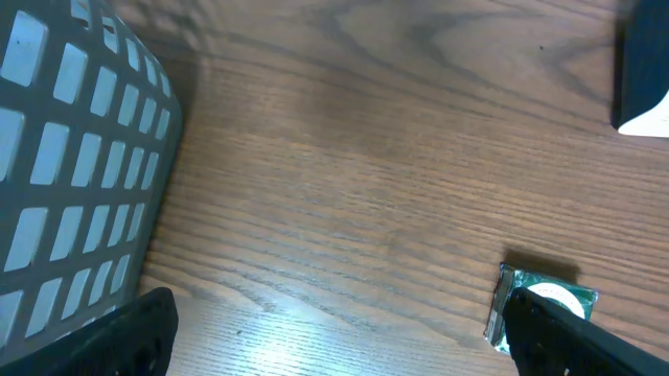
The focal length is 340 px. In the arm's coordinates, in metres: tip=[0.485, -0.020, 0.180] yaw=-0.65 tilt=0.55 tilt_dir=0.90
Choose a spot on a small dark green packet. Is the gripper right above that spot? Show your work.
Small dark green packet: pixel (575, 297)
Spot straight below the gripper: (333, 249)
Offset right in the picture ≈ 0.178 m
Offset up in the picture ≈ -0.031 m
Picture right, in the arm's axes = (cos(yaw), sin(yaw)) = (cos(-0.65), sin(-0.65)) = (0.796, -0.605)
Picture up, in the arm's axes = (-sin(yaw), cos(yaw)) = (0.605, 0.796)
Move = offset right × picture right + offset up × picture up = 0.178 × (0.796, -0.605) + (-0.031) × (0.605, 0.796) = (0.123, -0.132) m
Target = tip + move = (0.485, -0.020) + (0.123, -0.132) = (0.608, -0.152) m
Distance to move = √(0.123² + (-0.132)²) = 0.180 m
Lined up (within 0.02 m)? 0.180 ≥ 0.02, so no
